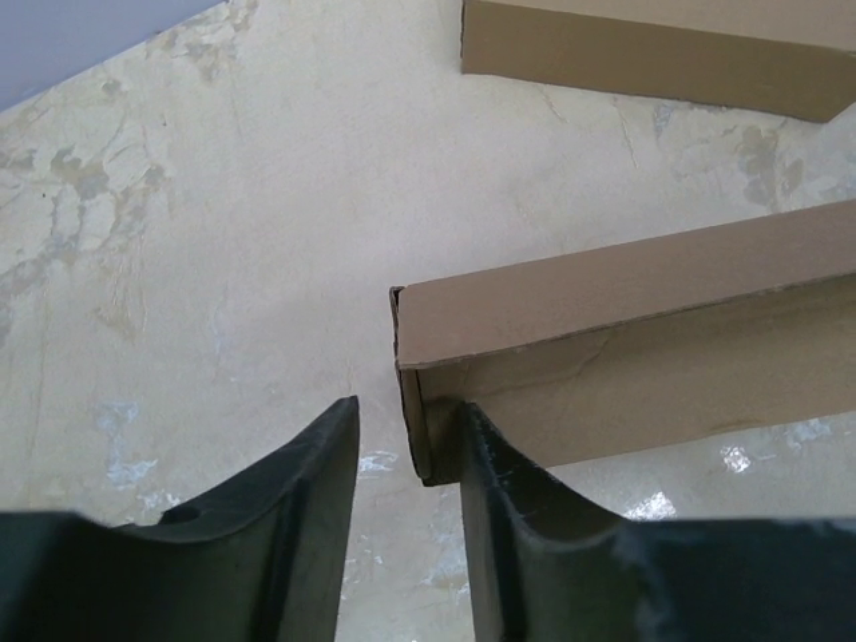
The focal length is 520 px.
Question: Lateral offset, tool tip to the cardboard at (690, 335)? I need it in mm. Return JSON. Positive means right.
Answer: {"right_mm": 85}

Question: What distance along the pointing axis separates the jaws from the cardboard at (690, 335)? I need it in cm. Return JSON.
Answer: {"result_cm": 2.0}

